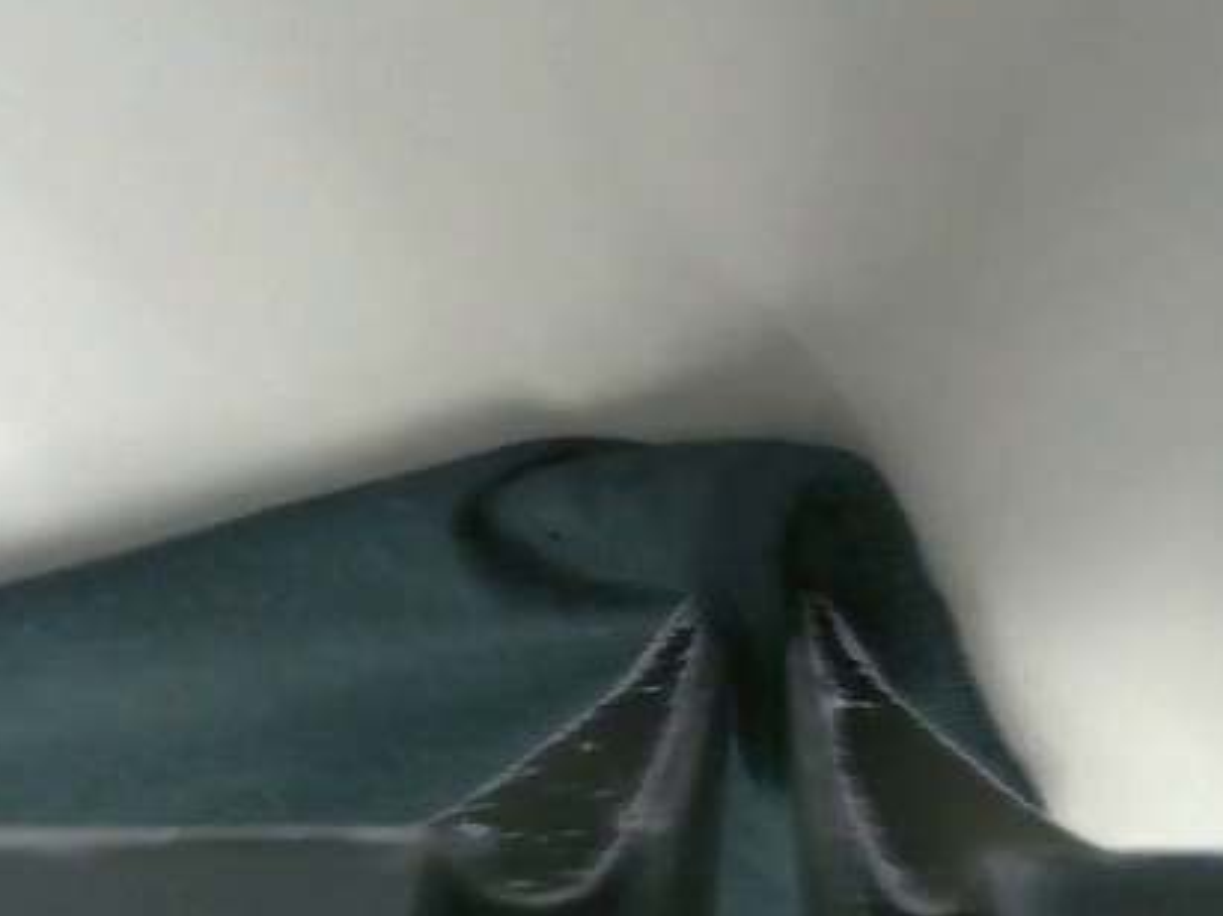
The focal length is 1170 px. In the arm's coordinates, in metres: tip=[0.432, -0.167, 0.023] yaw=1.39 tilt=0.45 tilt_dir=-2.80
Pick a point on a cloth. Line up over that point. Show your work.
Cloth: at (346, 655)
Going straight down, the gripper lands at: (761, 603)
Gap right in the image ≈ -0.062 m
Gap up in the image ≈ -0.018 m
Image right, in the arm's axes = (cos(yaw), sin(yaw)) = (cos(1.39), sin(1.39)) = (0.180, 0.984)
Image up, in the arm's axes = (-sin(yaw), cos(yaw)) = (-0.984, 0.180)
Move = gap right * image right + gap up * image up = -0.062 * (0.180, 0.984) + (-0.018) * (-0.984, 0.180) = (0.007, -0.064) m
New position = tip + move = (0.432, -0.167) + (0.007, -0.064) = (0.439, -0.231) m
Distance to move = sqrt(0.007^2 + (-0.064)^2) = 0.064 m
Already lined up (within 0.02 m)? 0.064 >= 0.02, so no
